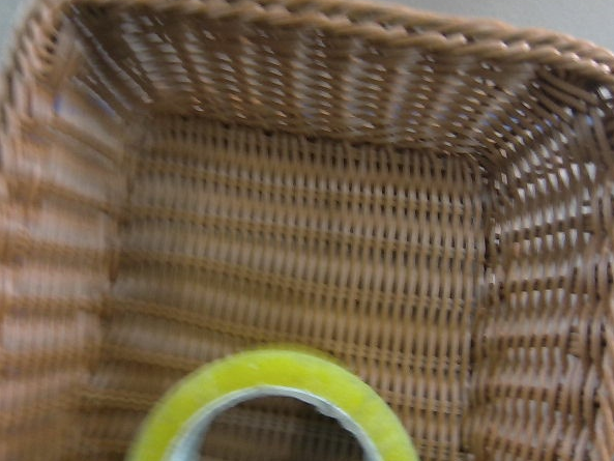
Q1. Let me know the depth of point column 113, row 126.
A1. ~22.8 cm

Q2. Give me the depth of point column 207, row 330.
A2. ~22.4 cm

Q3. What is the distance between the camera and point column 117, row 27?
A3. ~19.4 cm

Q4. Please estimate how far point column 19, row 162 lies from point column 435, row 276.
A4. ~18.3 cm

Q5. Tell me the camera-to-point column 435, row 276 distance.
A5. ~22.8 cm

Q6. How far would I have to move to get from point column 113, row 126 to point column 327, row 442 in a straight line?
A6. ~17.7 cm

